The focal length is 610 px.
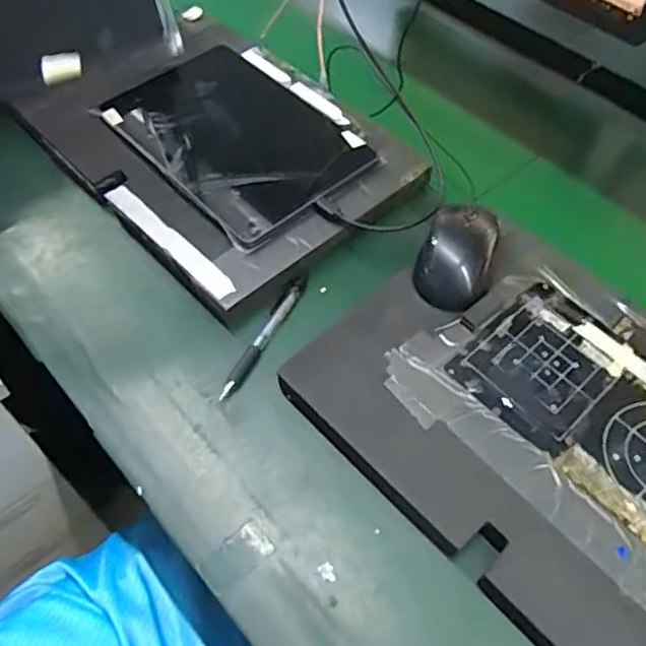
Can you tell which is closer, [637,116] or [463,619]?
[463,619]

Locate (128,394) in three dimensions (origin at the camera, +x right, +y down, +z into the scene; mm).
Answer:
(-155, 57, 484)

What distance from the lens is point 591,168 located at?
823 mm

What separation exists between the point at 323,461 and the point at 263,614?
11.2cm

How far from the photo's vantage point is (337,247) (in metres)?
0.552

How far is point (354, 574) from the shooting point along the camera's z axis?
0.412 meters

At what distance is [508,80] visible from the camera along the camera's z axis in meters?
0.874

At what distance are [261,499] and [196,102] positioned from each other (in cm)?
41.2

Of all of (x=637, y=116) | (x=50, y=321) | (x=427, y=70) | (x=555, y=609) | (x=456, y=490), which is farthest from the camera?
(x=427, y=70)

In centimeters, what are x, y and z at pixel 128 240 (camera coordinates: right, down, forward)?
(-18.2, -7.7, 56.9)

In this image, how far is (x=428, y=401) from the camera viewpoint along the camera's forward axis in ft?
1.499

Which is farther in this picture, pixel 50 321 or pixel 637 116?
pixel 637 116

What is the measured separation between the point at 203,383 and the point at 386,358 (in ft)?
0.480

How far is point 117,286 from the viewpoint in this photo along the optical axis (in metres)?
0.549

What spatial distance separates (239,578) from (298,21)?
2.629 ft

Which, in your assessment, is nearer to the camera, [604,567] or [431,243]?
[604,567]

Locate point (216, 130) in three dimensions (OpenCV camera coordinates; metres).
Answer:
(-0.106, -0.192, 0.607)

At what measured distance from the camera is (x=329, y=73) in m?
0.653

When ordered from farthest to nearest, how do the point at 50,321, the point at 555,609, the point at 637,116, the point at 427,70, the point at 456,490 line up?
the point at 427,70, the point at 637,116, the point at 50,321, the point at 456,490, the point at 555,609

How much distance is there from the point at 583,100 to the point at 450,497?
0.629 m

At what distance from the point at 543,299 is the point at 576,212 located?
177 mm

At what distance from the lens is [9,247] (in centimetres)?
56.4

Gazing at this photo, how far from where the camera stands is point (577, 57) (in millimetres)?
785
